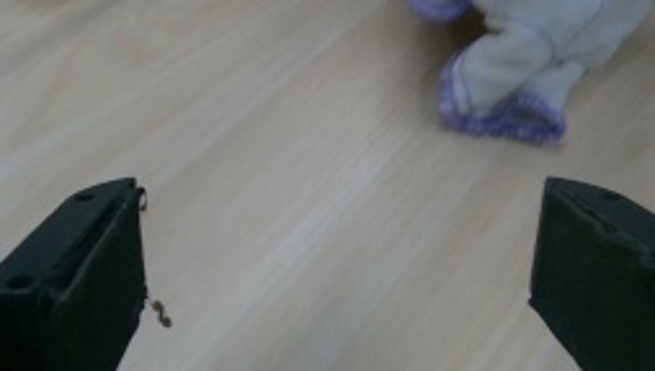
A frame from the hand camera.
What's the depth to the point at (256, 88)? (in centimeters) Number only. 21.8
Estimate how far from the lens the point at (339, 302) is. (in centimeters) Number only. 17.2
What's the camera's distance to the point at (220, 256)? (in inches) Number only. 6.9
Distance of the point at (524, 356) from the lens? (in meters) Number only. 0.169
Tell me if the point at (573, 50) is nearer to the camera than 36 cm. yes
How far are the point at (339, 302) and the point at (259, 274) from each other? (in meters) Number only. 0.026
